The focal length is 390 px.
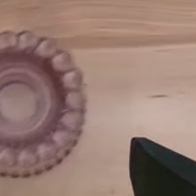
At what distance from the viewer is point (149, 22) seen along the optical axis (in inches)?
8.23

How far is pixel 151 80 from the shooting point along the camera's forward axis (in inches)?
8.18

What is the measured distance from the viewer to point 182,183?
0.276ft

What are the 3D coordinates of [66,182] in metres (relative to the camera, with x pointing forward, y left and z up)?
(0.196, 0.016, -0.042)

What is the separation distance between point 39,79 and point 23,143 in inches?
1.29

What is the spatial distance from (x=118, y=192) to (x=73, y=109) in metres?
0.05

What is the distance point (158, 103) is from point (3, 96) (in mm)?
79

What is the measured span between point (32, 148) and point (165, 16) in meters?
0.10

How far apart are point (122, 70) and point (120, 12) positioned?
3.0cm

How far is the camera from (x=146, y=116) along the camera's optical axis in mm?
206

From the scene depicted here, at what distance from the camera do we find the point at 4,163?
18.5 cm

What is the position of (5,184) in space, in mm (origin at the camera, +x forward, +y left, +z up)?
(189, 46, -43)

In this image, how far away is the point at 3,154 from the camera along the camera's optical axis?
7.26 inches

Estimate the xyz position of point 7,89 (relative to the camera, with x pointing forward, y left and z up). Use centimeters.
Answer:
(19.0, 4.5, 0.4)

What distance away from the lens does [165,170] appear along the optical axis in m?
0.09

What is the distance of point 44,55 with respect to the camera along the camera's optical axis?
0.622 feet

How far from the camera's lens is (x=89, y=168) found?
0.652 feet

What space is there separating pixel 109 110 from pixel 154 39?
4.4cm
